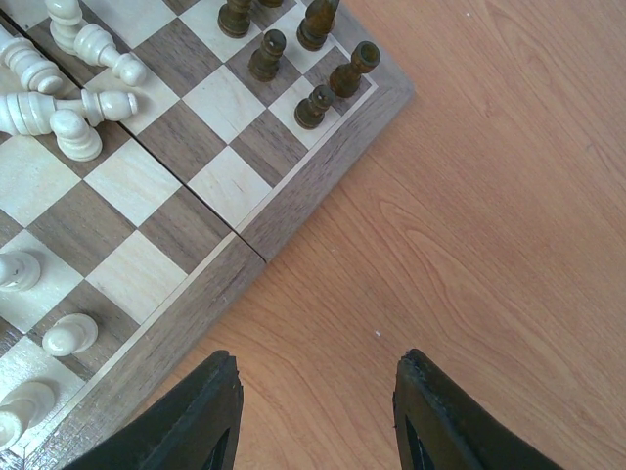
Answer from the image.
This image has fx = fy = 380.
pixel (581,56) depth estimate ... 33.3 cm.
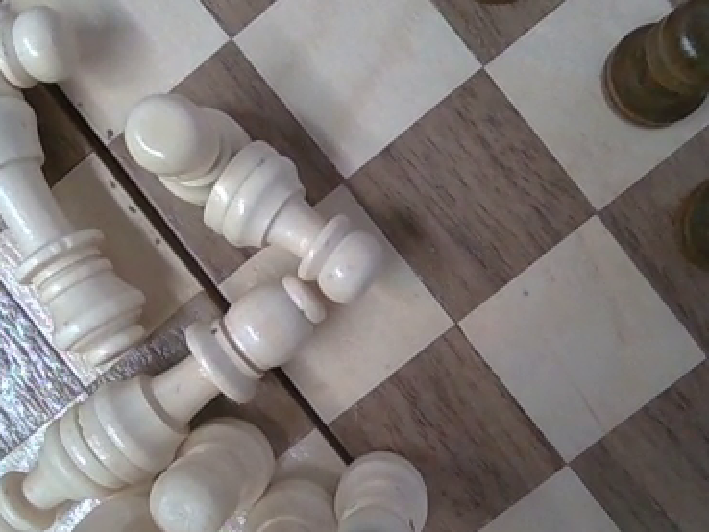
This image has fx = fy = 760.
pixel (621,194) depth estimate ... 12.5 cm.
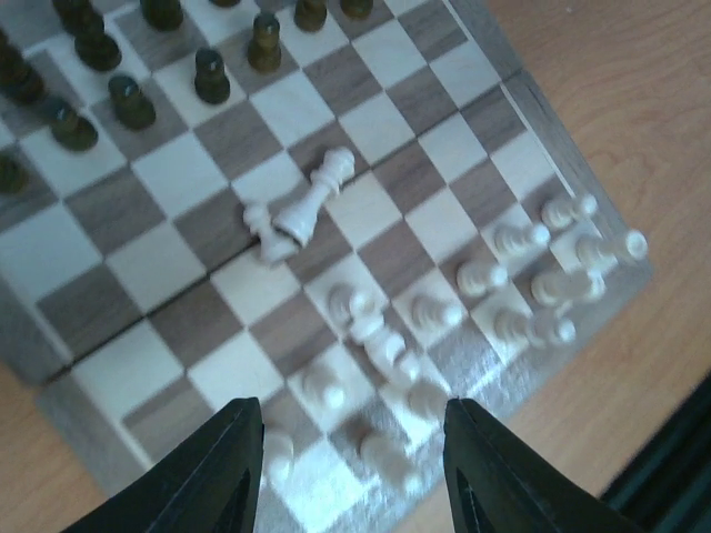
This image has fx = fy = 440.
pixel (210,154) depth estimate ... 19.5 cm.
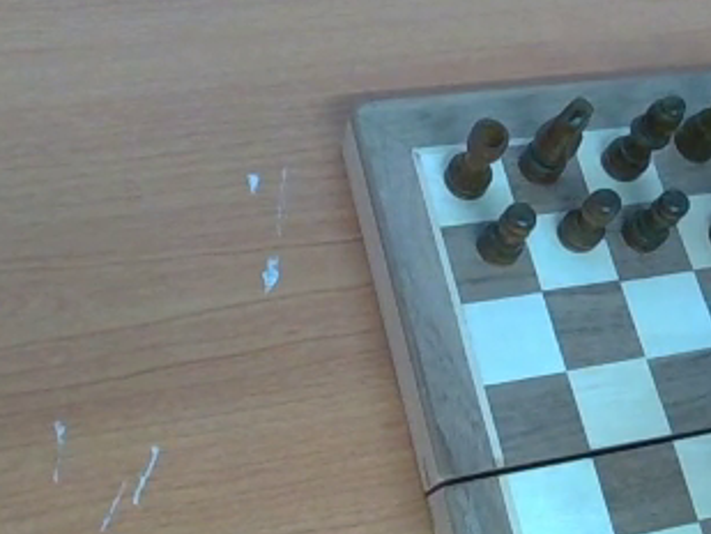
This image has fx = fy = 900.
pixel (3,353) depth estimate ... 30.4 cm.
